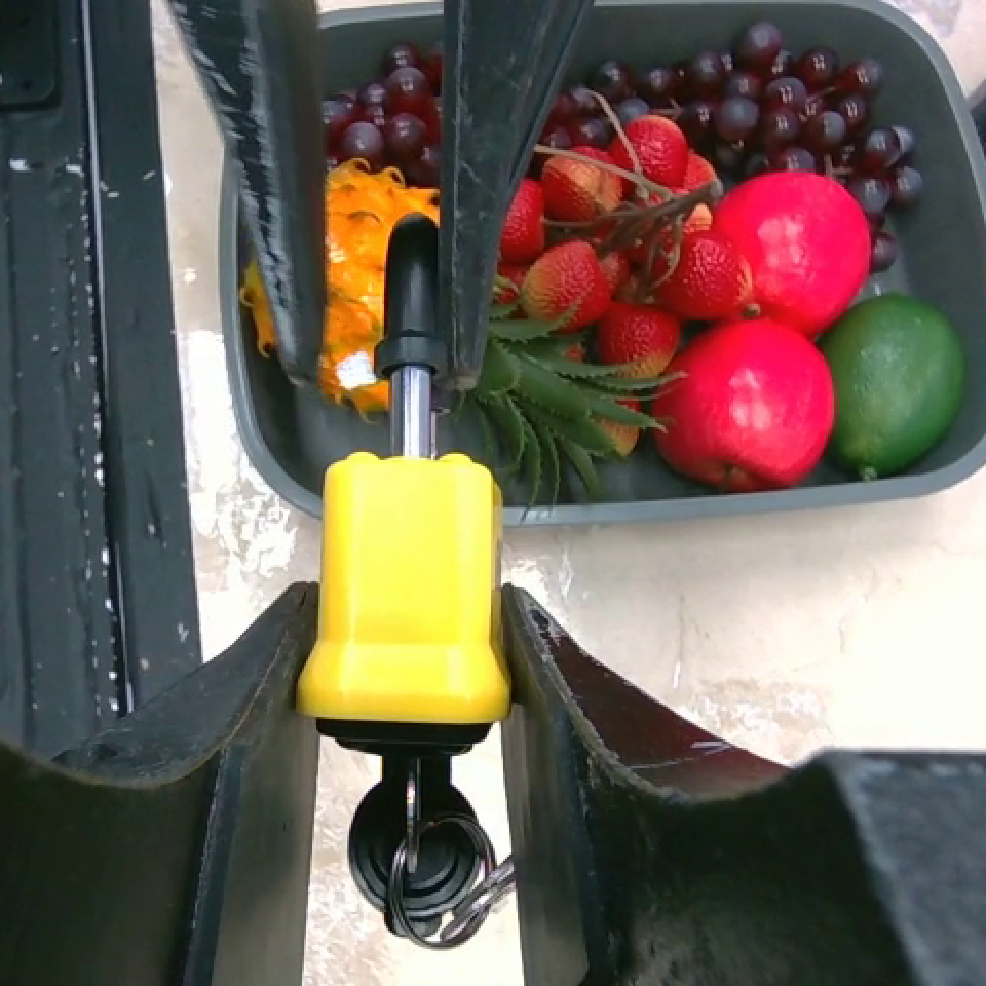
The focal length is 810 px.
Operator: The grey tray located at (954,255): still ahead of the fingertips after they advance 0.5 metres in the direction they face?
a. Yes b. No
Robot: b.
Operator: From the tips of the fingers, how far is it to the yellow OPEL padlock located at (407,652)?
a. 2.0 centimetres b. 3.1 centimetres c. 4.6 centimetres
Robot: c.
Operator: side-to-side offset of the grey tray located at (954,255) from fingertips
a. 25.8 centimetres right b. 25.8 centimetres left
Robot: a.
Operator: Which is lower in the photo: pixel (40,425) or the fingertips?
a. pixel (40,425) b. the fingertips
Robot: b.
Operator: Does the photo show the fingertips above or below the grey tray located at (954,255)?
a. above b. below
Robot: b.
